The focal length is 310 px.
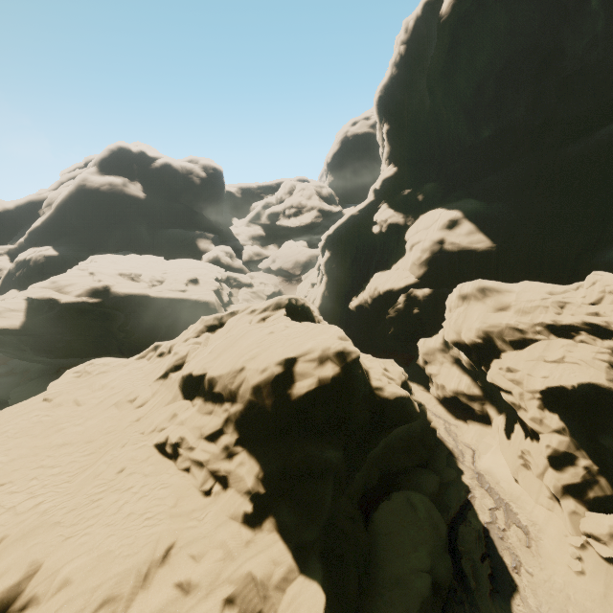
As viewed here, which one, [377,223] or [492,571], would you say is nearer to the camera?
[492,571]

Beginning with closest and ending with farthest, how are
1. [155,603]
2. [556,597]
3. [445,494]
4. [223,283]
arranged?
[155,603]
[556,597]
[445,494]
[223,283]

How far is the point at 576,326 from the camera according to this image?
60.9ft

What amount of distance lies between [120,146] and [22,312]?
2400 inches

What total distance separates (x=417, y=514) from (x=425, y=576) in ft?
9.39

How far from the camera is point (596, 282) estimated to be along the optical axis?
63.6 feet

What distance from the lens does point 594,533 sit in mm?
13555

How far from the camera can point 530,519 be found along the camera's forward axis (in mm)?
15469

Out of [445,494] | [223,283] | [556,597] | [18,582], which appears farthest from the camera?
[223,283]

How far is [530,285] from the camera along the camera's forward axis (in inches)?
881

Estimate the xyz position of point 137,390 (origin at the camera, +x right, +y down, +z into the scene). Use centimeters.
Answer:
(-927, 460, 1681)

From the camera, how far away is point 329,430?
11266 millimetres

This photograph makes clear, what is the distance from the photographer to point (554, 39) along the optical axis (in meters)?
30.1

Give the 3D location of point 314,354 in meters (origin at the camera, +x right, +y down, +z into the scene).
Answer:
(0.31, 1.82, 11.51)

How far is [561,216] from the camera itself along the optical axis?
94.8 ft

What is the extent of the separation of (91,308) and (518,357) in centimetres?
4716

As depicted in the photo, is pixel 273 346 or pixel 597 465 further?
pixel 597 465

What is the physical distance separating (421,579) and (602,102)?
44.7 m

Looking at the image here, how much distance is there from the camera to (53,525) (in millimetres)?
10016

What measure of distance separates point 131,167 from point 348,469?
9196 centimetres

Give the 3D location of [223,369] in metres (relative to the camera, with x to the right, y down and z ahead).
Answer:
(-3.60, 2.73, 13.34)

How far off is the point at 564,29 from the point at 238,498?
4723cm

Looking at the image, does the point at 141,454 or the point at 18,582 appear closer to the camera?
the point at 18,582
